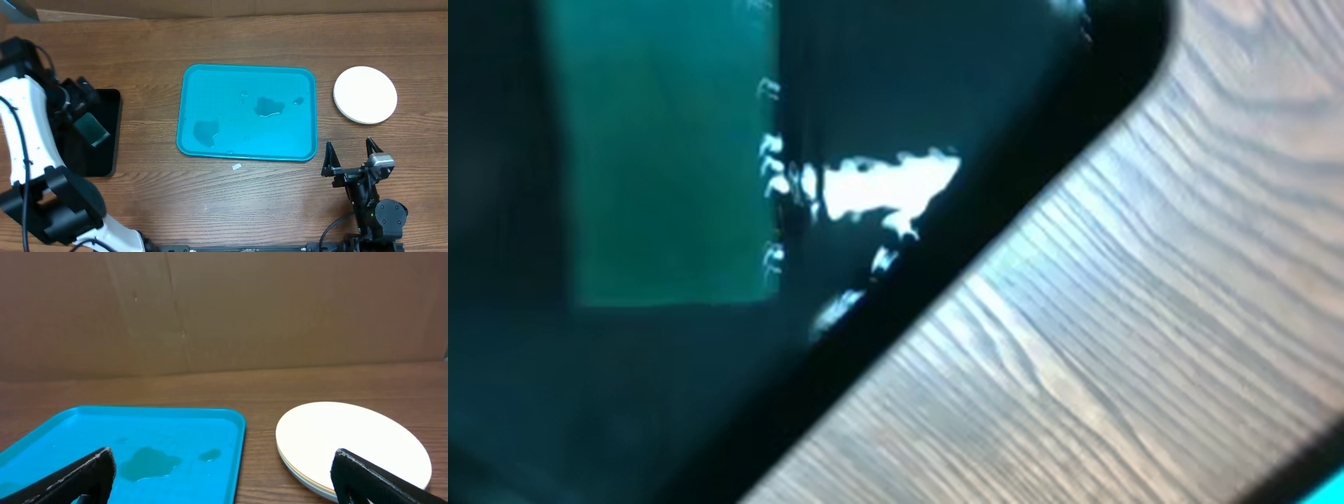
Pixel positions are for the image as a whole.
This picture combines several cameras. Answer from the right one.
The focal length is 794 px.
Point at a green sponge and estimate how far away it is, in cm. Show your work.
Position in the image: (658, 125)
Edge pixels: (561, 133), (772, 130)
Apparent size = sqrt((772 - 561)**2 + (133 - 130)**2) = 211 px
Real size ~ 5.5 cm
Depth = focal length * real size / apparent size = 794 * 5.5 / 211 = 20.7 cm
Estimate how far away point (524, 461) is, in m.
0.271
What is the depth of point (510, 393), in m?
0.262
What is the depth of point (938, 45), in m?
0.239
